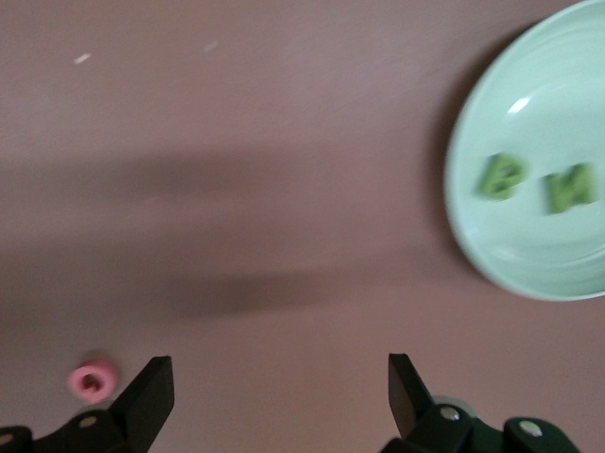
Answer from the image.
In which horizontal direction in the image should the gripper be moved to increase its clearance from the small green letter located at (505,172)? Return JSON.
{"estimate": "left"}
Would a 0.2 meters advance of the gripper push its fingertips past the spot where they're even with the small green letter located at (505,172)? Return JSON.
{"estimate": true}
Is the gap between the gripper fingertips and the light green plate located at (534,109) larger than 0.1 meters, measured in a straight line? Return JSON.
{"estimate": true}
